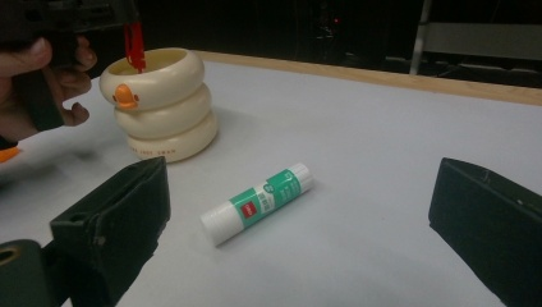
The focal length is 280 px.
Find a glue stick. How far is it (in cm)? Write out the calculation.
Position in the image: (258, 201)
Endpoints: (207, 231), (309, 173)
Size in pixels = √((309 − 207)² + (231 − 173)²) = 117 px
Physical size ≈ 9.4 cm
Distance = focal length × physical size ÷ size in pixels = 280 × 9.4 ÷ 117 = 22.5 cm
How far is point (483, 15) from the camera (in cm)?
138.0
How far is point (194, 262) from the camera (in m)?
0.202
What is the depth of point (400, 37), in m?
1.774
